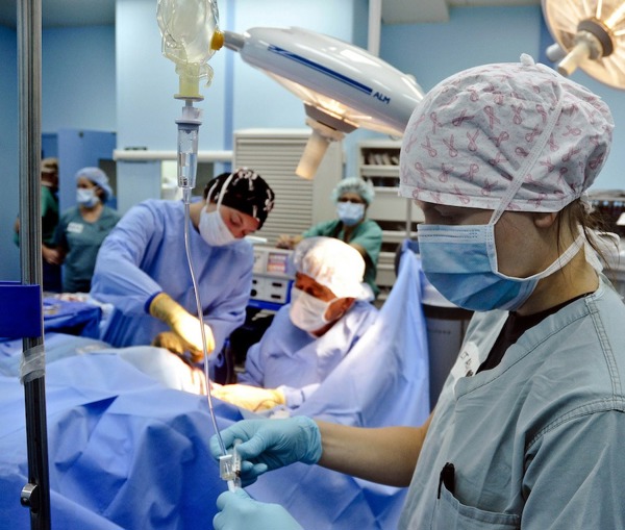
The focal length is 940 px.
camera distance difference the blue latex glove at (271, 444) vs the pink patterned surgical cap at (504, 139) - 0.26 m
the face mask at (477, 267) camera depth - 1.22 m
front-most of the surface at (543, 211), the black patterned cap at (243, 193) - the surface at (543, 211)
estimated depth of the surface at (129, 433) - 1.66 m
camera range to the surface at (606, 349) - 1.13 m
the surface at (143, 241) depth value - 2.63 m
